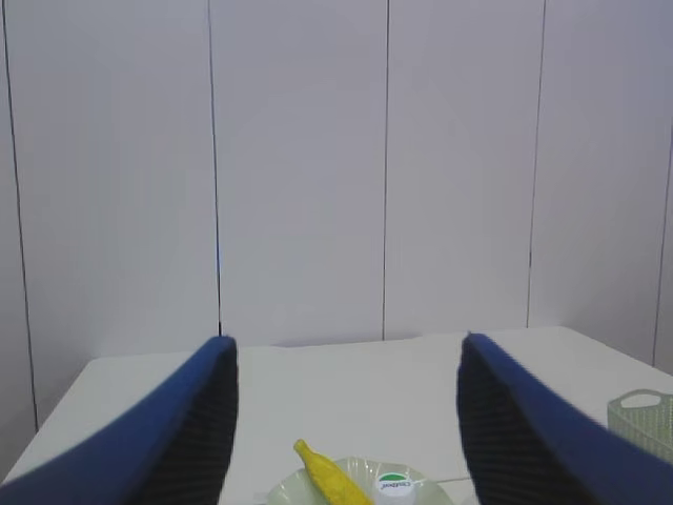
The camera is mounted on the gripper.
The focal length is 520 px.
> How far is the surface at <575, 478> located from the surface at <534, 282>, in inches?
~52.8 inches
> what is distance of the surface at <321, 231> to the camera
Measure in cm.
~119.0 centimetres
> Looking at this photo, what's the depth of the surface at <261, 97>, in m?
~1.118 metres
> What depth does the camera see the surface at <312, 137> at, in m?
~1.153 metres
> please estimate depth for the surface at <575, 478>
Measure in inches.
~2.6 inches
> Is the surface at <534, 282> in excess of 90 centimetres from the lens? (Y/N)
Y
